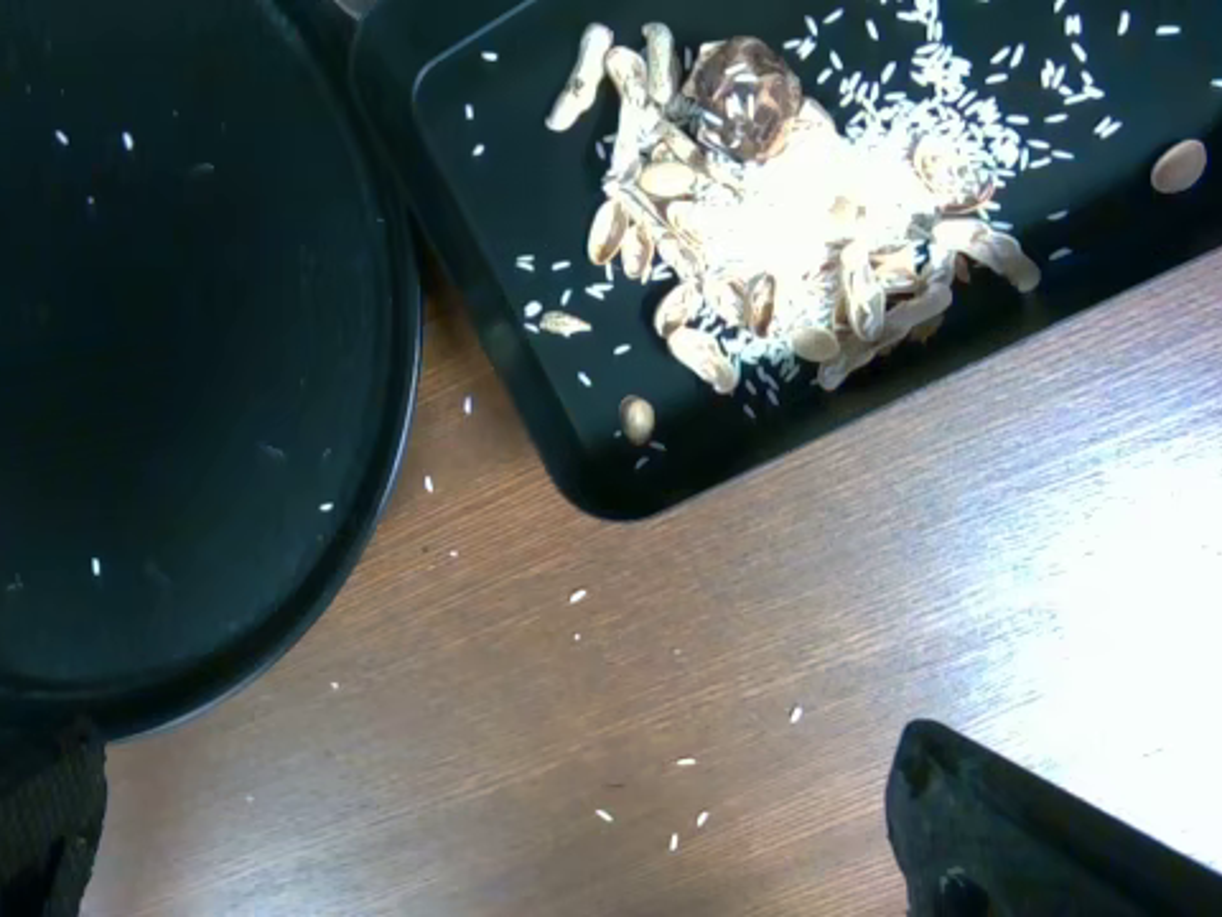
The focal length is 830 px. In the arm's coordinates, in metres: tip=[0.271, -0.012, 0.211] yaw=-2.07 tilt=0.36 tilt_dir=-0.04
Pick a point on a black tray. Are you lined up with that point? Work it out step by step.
Black tray: pixel (502, 202)
Spot straight below the gripper: (586, 502)
Gap right in the picture ~ -0.034 m
Gap up in the picture ~ 0.104 m
Picture right, in the arm's axes = (cos(yaw), sin(yaw)) = (cos(-2.07), sin(-2.07)) = (-0.479, -0.878)
Picture up, in the arm's axes = (-sin(yaw), cos(yaw)) = (0.878, -0.479)
Move = gap right * picture right + gap up * picture up = -0.034 * (-0.479, -0.878) + 0.104 * (0.878, -0.479) = (0.108, -0.020) m
Goal = tip + move = (0.271, -0.012) + (0.108, -0.020) = (0.379, -0.032) m
Distance to move = sqrt(0.108**2 + (-0.020)**2) = 0.110 m
Lined up (within 0.02 m)? 0.110 >= 0.02, so no
